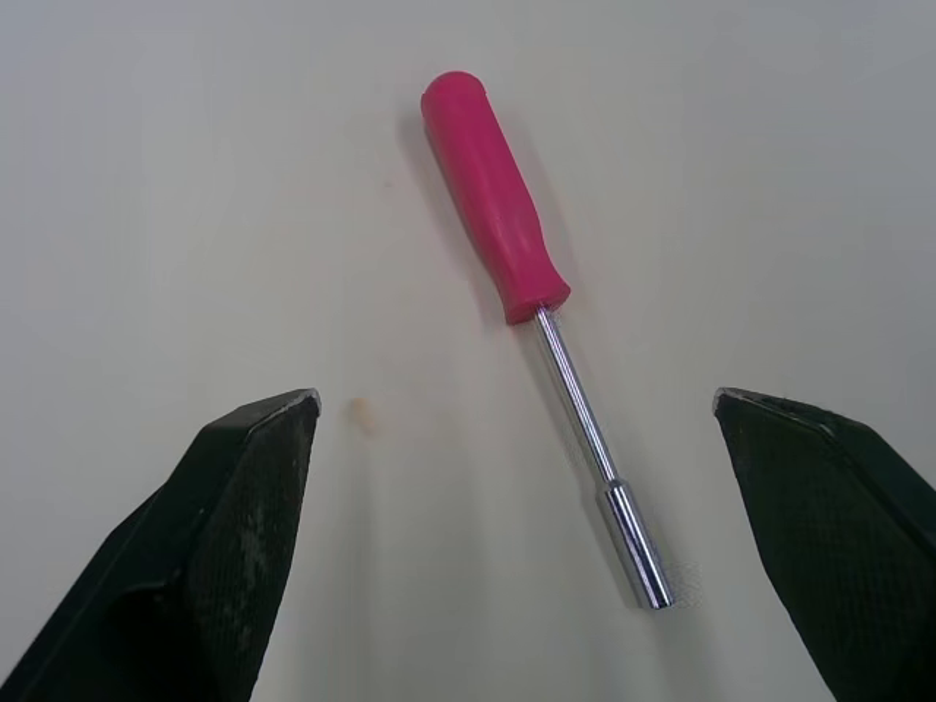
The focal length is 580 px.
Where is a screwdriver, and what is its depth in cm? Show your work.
Pixel: (492, 198)
Endpoints: (439, 76), (666, 605)
Apparent span = √((666 − 439)² + (605 − 76)²) = 576 px
True span ≈ 16.8 cm
Distance from the camera = focal length × true span / apparent span = 580 × 16.8 / 576 = 16.9 cm
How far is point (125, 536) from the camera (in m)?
0.060
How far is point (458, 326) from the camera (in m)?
0.175
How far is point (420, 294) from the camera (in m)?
0.176
